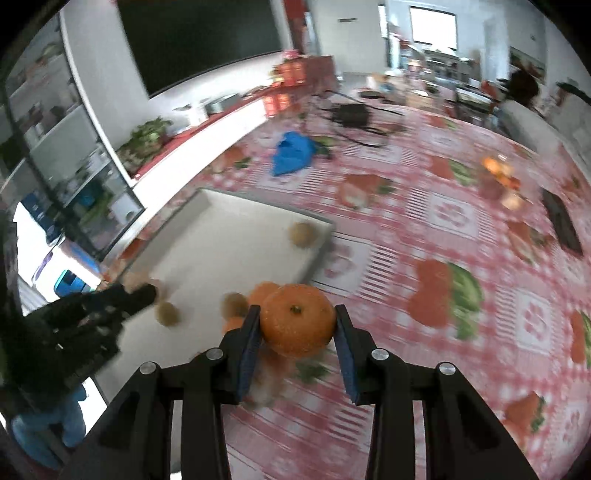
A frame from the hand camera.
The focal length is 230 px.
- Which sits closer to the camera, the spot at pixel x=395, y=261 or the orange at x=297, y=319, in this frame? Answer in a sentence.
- Depth-wise, of the spot at pixel x=395, y=261 and the orange at x=297, y=319, the nearer is the orange at x=297, y=319.
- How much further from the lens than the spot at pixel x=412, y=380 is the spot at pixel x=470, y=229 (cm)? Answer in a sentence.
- In this image, the spot at pixel x=470, y=229 is behind the spot at pixel x=412, y=380 by roughly 16.0cm.
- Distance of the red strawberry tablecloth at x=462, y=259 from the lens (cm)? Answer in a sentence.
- The depth of the red strawberry tablecloth at x=462, y=259 is 20.3cm.
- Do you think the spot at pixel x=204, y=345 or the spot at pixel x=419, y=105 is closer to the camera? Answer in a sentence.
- Between the spot at pixel x=204, y=345 and the spot at pixel x=419, y=105, the lens is nearest to the spot at pixel x=204, y=345.
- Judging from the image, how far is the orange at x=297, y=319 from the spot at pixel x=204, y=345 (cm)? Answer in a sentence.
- The distance of the orange at x=297, y=319 from the spot at pixel x=204, y=345 is about 14.1cm.
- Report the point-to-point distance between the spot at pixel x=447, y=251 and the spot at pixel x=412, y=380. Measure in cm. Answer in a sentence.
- A string stretched from the spot at pixel x=447, y=251 to the spot at pixel x=412, y=380 would measure 19.9cm.
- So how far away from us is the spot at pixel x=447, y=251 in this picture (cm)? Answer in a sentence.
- The spot at pixel x=447, y=251 sits 21.3cm from the camera.
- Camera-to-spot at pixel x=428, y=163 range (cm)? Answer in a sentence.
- The range from the camera to the spot at pixel x=428, y=163 is 31.7cm.
